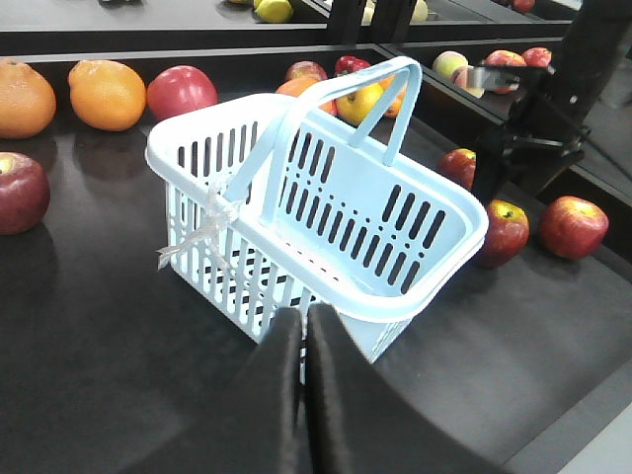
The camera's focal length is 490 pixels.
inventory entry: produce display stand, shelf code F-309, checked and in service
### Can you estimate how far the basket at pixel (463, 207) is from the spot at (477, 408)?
The spot at (477, 408) and the basket at pixel (463, 207) sit about 18.6 centimeters from each other.

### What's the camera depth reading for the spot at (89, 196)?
From the viewpoint of this photo, the spot at (89, 196) is 56.9 centimeters away.

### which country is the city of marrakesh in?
marrakesh is in morocco.

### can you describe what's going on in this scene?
a pale plastic container with slotted sides and a handle sits empty on a dark surface. red and orange round fruits are spread around it, mostly along the back and right. part of a dark gripper pokes in from the bottom, and there's a blurry dark shape at the upper right.

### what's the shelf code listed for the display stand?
it's F-309

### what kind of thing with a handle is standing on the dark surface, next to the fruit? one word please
basket

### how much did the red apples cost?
i can't tell what the apples cost from a photo.

